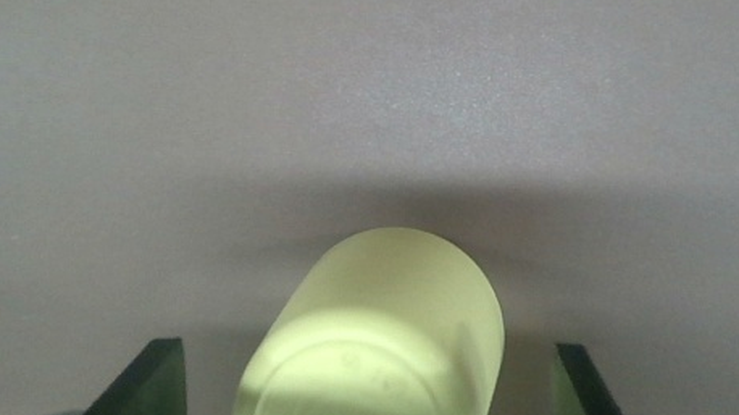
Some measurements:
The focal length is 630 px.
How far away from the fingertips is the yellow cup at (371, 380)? 0.028 m.
